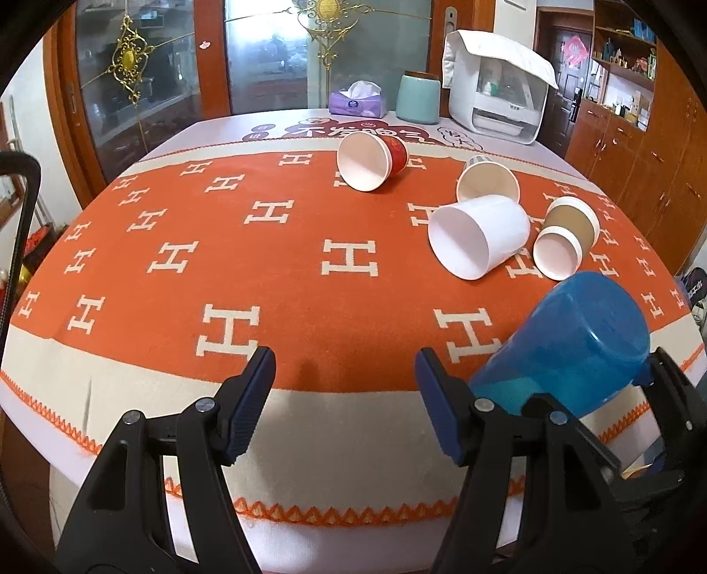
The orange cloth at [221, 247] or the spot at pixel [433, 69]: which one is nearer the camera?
the orange cloth at [221, 247]
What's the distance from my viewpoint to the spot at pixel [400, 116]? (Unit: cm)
61.2 cm, roughly.
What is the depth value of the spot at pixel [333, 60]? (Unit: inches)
I'd estimate 24.6 in.
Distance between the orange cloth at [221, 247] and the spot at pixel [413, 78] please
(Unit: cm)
I'd say 60.9 cm.
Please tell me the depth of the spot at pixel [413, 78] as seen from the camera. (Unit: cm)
Close to 52.2 cm.
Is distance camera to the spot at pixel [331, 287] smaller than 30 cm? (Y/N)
Y
